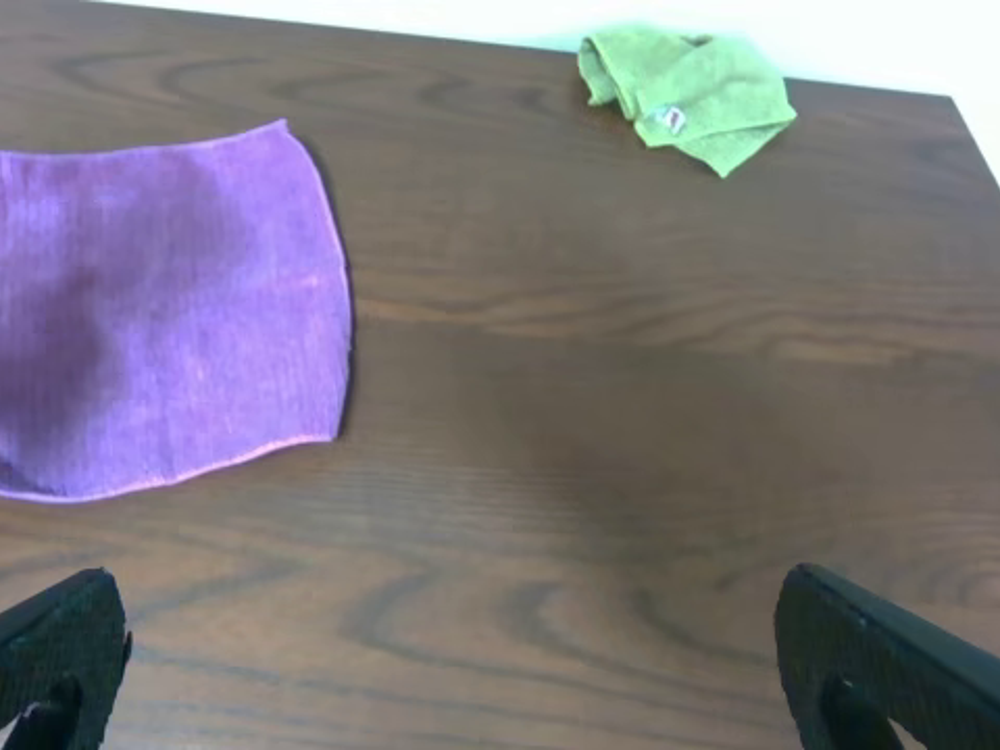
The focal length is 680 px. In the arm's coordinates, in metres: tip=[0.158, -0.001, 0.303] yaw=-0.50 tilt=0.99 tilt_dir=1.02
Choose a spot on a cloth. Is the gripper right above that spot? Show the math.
Cloth: at (142, 363)
Where the gripper would land: (394, 744)
Error right in the image: about -0.181 m
Error up in the image: about 0.226 m
Image right, in the arm's axes = (cos(yaw), sin(yaw)) = (cos(-0.50), sin(-0.50)) = (0.878, -0.479)
Image up, in the arm's axes = (-sin(yaw), cos(yaw)) = (0.479, 0.878)
Move = error right * image right + error up * image up = -0.181 * (0.878, -0.479) + 0.226 * (0.479, 0.878) = (-0.051, 0.285) m
Goal = tip + move = (0.158, -0.001) + (-0.051, 0.285) = (0.107, 0.284) m
Length of the move = sqrt((-0.051)^2 + 0.285^2) = 0.290 m
Lined up (within 0.02 m)? 0.290 >= 0.02, so no
